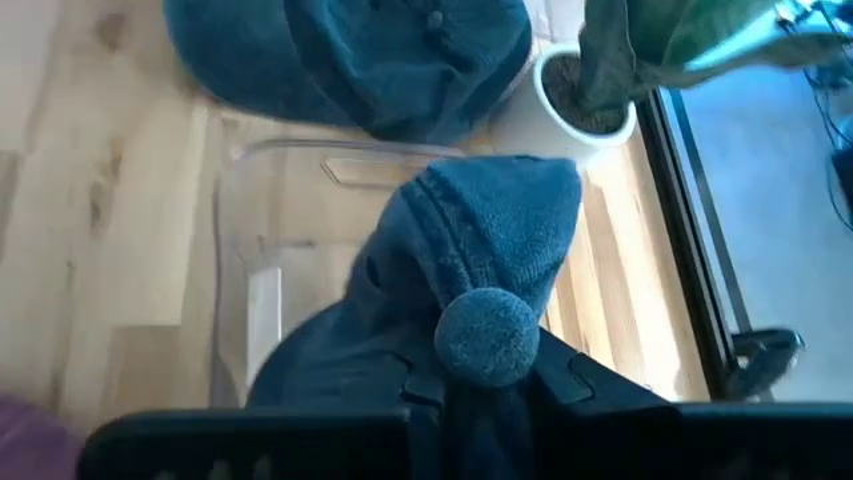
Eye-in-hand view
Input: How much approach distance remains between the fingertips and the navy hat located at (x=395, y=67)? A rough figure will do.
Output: 23 centimeters.
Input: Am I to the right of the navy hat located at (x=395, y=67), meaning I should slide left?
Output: Yes.
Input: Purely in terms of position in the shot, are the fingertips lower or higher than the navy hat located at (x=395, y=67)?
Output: Lower.
